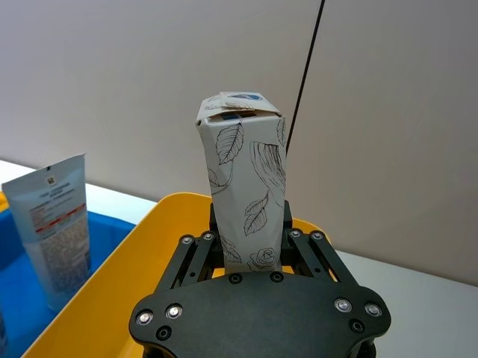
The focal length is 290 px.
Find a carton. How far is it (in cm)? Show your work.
Position in the image: (243, 186)
Opposite edges: (210, 184), (285, 179)
Span in the image = sqrt((285 - 210)^2 + (184 - 179)^2) = 75 px
Physical span: about 3.1 cm
Depth = focal length * physical span / span in the image = 290 * 3.1 / 75 = 12.0 cm
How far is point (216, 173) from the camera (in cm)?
11.6
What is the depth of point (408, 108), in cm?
38.4
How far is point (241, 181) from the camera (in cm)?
11.7
